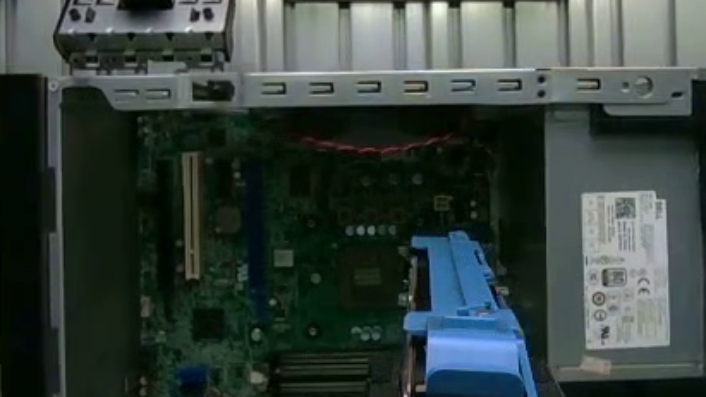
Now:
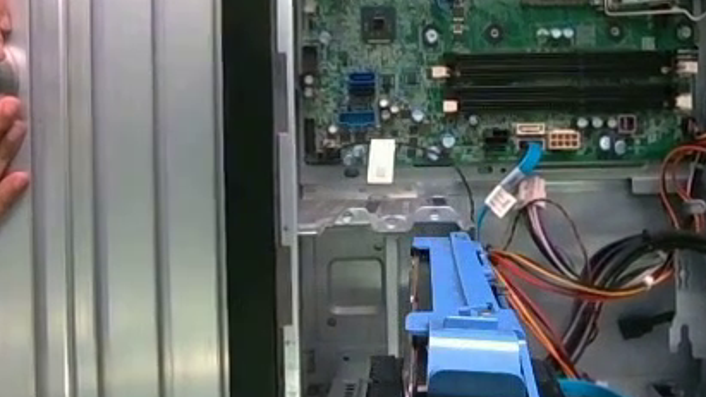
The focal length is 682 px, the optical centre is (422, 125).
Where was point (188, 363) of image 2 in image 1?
out of view
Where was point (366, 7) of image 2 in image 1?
[198, 309]
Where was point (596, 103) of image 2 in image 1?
hidden
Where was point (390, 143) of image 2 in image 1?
out of view
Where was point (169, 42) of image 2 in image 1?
hidden
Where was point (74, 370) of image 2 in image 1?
out of view
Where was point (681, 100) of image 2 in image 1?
out of view
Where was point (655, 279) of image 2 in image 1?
out of view
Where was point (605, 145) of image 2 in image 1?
out of view
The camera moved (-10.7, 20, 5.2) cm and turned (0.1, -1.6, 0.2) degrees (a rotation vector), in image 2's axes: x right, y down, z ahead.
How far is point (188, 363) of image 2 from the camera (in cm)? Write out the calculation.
Same point in image 1: out of view, so can't triangulate
Estimated depth: about 43.8 cm
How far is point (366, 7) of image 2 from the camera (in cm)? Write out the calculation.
Same point in image 1: (198, 309)
Lens distortion: small
Corrected for the turn = (198, 309) rotated by (-0.1, 1.6, -0.2) degrees = (219, 309)
Shift in y = 309 - 7 = 302 px
Pixels from centre = 309 - 125 = 184 px
Depth = (focal length * move down - pixels from centre * move ahead) / shift = (682 * 20 - 184 * 5.2) / 302 = (13640 - 956.8) / 302 = 12683.2 / 302 = 42.0 cm
